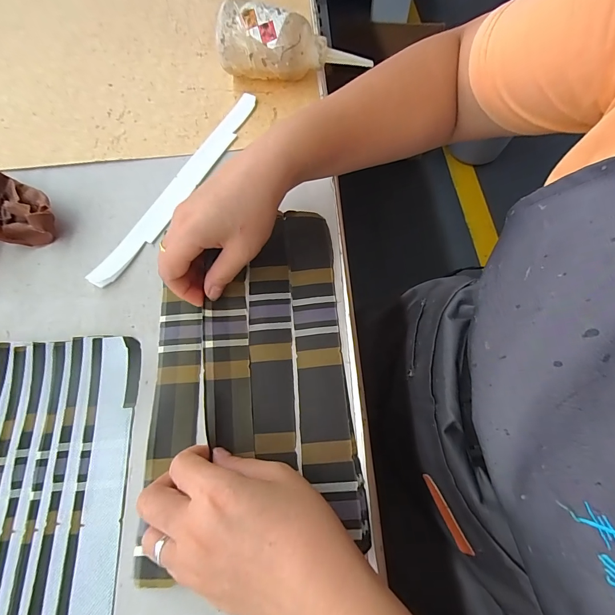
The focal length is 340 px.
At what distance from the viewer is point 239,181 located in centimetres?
22.8

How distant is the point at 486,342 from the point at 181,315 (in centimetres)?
23.2

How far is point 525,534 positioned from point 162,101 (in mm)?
508

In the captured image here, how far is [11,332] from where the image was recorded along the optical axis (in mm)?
289

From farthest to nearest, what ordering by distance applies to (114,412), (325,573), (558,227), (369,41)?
(369,41) > (114,412) > (558,227) > (325,573)

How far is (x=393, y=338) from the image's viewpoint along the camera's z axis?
17.33 inches

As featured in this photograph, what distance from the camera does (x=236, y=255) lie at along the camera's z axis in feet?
0.81

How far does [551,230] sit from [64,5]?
666 mm

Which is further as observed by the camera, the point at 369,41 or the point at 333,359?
the point at 369,41

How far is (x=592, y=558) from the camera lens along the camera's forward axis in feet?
0.51

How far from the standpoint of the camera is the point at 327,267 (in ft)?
0.96

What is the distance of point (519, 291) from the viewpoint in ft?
0.65

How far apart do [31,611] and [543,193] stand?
40.7 centimetres

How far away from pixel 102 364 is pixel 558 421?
1.010 feet

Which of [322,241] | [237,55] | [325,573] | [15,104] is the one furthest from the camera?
[15,104]

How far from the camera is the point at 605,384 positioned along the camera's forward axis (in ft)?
0.50

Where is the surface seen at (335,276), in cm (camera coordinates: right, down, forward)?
(2.4, -2.6, 28.9)

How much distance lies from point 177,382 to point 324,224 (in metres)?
0.18

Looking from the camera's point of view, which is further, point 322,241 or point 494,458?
point 322,241

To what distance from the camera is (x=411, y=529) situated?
0.42m

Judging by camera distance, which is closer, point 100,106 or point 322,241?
point 322,241

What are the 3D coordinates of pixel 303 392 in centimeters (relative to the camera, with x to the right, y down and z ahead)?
(-0.3, 6.4, 25.5)

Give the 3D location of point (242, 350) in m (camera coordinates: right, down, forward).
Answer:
(-0.052, 0.034, 0.272)
